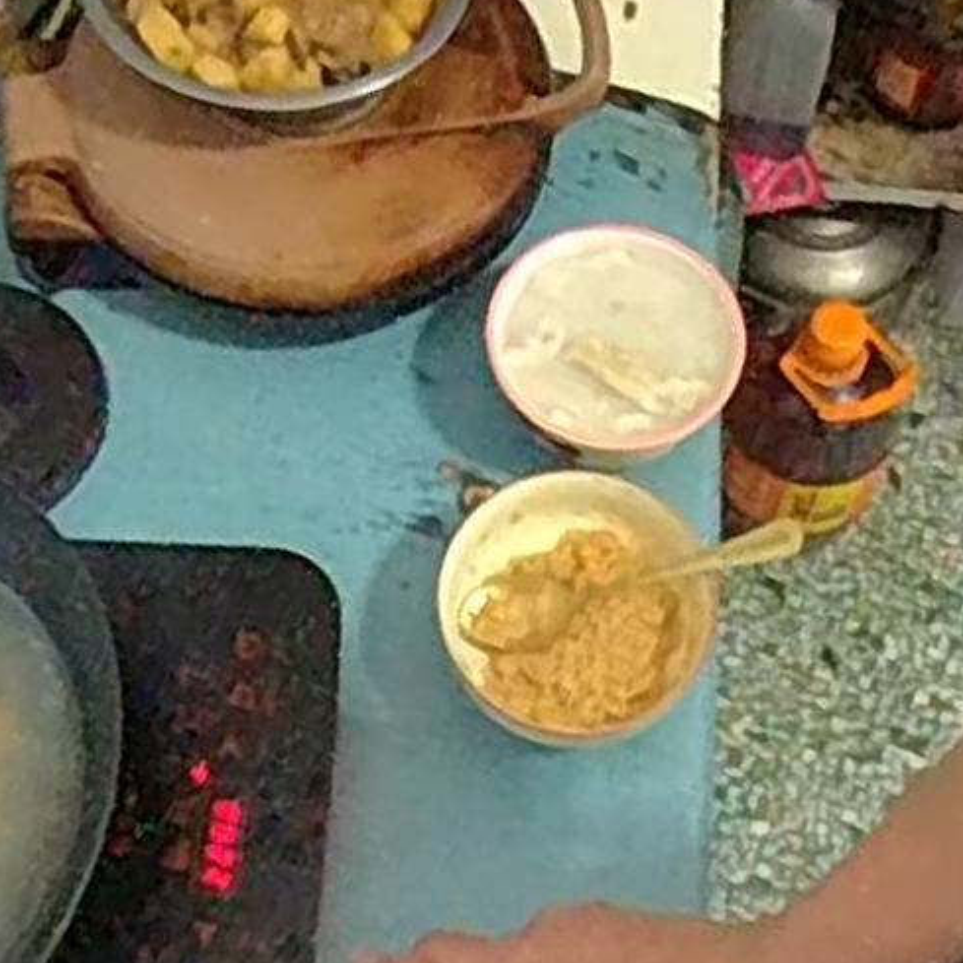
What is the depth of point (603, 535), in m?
0.779
